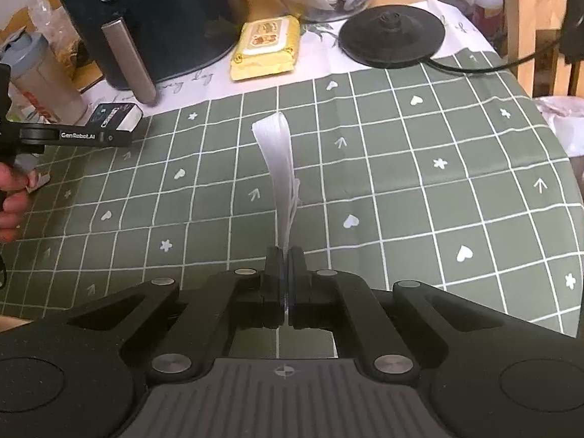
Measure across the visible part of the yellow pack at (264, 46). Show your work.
Real size ≈ 9.2 cm
Edge pixels: (233, 52), (299, 41)
Apparent size = √((299 - 233)² + (52 - 41)²) = 67 px
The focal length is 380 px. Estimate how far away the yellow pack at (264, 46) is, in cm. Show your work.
Depth = focal length × real size / apparent size = 380 × 9.2 / 67 = 52.2 cm
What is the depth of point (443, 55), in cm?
45.3
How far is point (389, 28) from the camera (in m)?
0.480
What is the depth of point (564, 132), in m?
0.369
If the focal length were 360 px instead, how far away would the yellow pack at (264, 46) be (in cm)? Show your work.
Depth = focal length × real size / apparent size = 360 × 9.2 / 67 = 49.4 cm
